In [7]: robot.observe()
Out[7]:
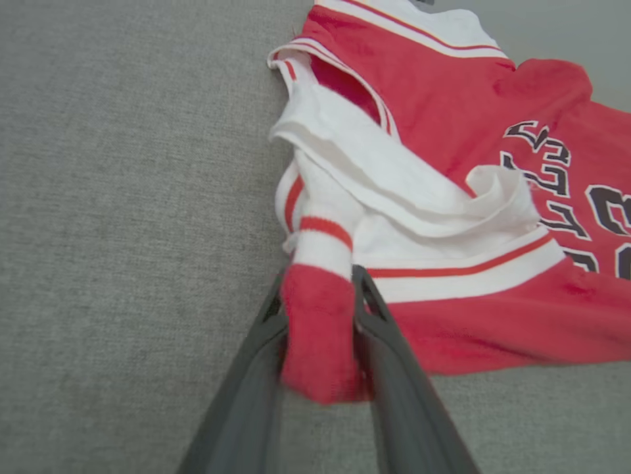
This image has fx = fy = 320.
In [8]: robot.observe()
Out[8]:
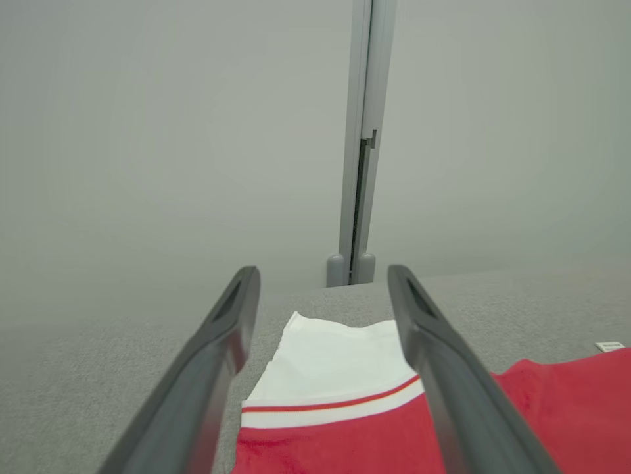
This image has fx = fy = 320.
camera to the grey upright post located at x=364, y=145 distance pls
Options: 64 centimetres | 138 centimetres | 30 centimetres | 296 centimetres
64 centimetres
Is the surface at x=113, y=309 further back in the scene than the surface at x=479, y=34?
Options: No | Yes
Yes
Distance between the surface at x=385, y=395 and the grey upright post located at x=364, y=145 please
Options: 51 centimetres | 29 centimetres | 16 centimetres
51 centimetres
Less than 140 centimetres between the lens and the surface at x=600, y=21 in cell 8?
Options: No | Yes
Yes
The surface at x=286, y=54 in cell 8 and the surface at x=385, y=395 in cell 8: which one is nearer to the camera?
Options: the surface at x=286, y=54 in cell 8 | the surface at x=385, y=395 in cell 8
the surface at x=385, y=395 in cell 8
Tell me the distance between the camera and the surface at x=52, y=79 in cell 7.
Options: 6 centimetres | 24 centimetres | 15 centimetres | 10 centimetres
15 centimetres
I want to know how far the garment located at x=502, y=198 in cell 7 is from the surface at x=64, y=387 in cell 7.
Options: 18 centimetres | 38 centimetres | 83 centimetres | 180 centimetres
18 centimetres
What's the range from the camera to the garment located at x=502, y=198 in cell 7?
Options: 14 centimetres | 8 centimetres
14 centimetres
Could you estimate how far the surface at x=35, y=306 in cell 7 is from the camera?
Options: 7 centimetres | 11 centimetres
11 centimetres
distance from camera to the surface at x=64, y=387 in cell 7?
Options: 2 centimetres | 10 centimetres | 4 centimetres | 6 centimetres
10 centimetres
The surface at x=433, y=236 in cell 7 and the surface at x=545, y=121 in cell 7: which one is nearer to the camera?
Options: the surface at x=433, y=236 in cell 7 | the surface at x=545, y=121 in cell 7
the surface at x=433, y=236 in cell 7
